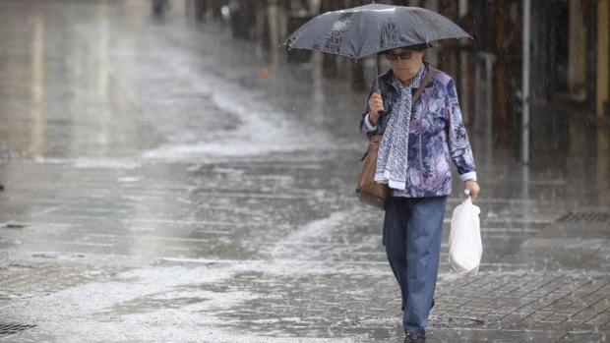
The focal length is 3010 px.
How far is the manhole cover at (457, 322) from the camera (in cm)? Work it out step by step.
Opposite edges: (429, 322), (486, 322)
Actual span ≈ 31.2 cm
Apparent span = 486 − 429 = 57 px
Distance = focal length × actual span / apparent span = 3010 × 31.2 / 57 = 1647.6 cm
